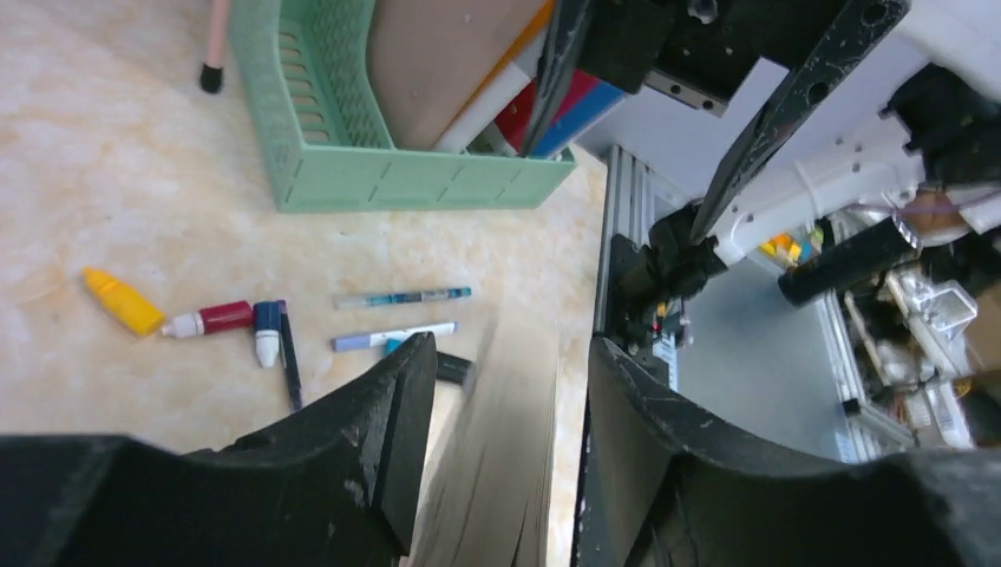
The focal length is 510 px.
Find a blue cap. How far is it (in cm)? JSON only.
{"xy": [266, 310], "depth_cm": 39.7}
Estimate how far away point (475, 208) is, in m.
0.61
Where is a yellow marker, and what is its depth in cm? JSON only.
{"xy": [119, 298], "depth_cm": 35.0}
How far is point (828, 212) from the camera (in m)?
0.51
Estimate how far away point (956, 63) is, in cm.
36.6
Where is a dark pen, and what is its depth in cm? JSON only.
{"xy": [293, 384], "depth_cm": 39.4}
